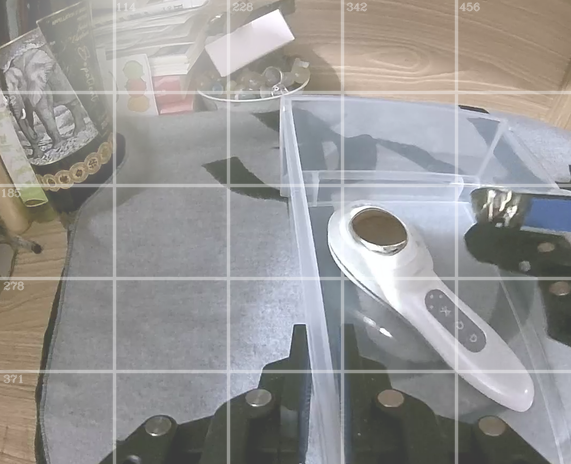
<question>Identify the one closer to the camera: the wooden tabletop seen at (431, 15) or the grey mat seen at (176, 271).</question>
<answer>grey mat</answer>
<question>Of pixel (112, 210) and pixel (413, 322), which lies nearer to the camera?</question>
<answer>pixel (413, 322)</answer>
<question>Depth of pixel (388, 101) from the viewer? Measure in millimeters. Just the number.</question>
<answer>181</answer>
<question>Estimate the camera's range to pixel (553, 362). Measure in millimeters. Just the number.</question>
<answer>141</answer>
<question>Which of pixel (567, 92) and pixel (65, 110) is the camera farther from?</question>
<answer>pixel (567, 92)</answer>
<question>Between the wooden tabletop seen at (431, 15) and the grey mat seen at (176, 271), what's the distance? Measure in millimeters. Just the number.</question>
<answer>373</answer>
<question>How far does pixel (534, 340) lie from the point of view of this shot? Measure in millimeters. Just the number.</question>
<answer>153</answer>
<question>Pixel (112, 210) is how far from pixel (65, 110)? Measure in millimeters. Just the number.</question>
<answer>78</answer>
